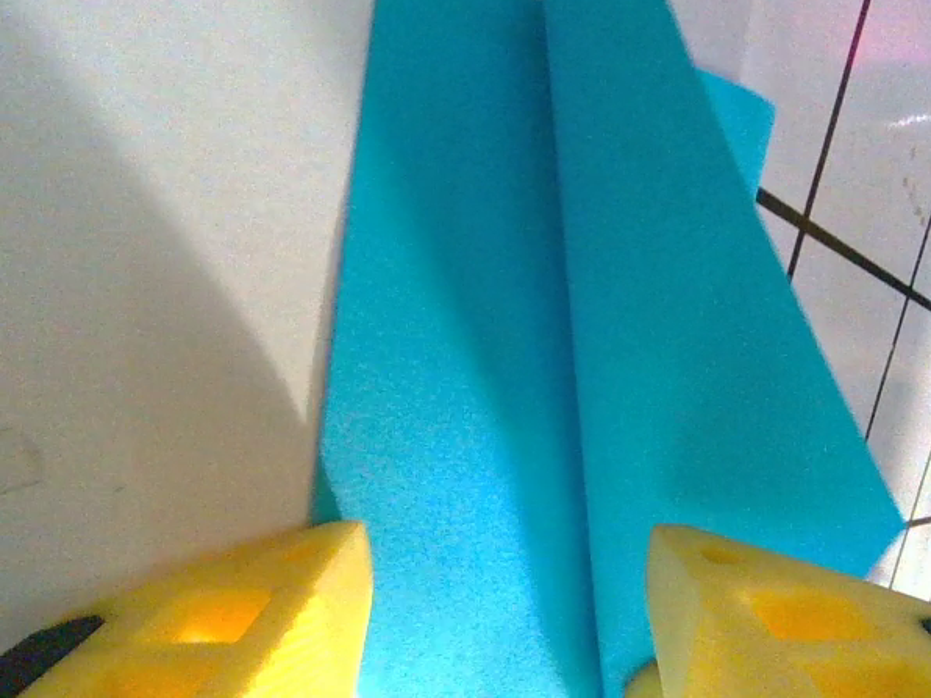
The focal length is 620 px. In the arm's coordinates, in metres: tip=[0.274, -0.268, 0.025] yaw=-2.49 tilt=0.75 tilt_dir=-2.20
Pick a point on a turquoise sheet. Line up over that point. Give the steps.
Turquoise sheet: at (449, 448)
Spot straight below the gripper: (446, 511)
Gap right in the picture: about 0.001 m
Gap up in the picture: about 0.012 m
Picture right, in the arm's axes = (cos(yaw), sin(yaw)) = (cos(-2.49), sin(-2.49)) = (-0.795, -0.606)
Picture up, in the arm's axes = (-sin(yaw), cos(yaw)) = (0.606, -0.795)
Move = gap right * picture right + gap up * picture up = 0.001 * (-0.795, -0.606) + 0.012 * (0.606, -0.795) = (0.006, -0.010) m
New position = tip + move = (0.274, -0.268) + (0.006, -0.010) = (0.280, -0.278) m
Distance to move = sqrt(0.006^2 + (-0.010)^2) = 0.012 m
Already lined up (within 0.02 m)? 0.012 < 0.02, so yes
